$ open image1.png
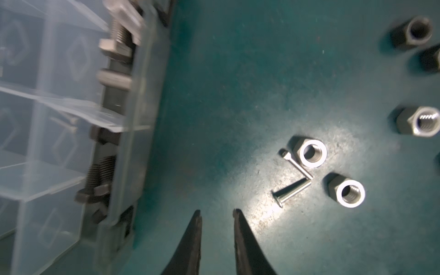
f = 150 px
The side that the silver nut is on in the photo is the right.
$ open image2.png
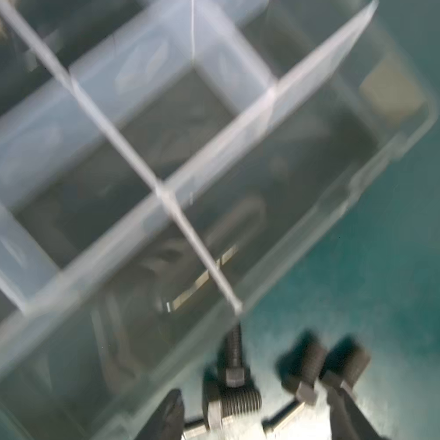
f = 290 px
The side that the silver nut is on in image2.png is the right.
